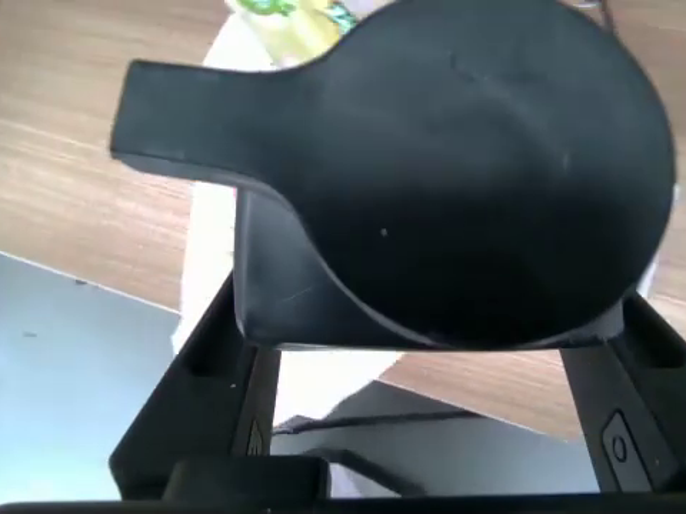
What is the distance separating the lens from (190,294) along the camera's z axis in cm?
39.1

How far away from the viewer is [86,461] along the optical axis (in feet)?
3.51

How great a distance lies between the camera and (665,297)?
341mm

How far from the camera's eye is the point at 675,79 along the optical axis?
35.0cm

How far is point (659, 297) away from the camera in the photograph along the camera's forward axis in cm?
34.1

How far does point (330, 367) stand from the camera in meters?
0.38

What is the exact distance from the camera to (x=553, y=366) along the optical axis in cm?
34.0
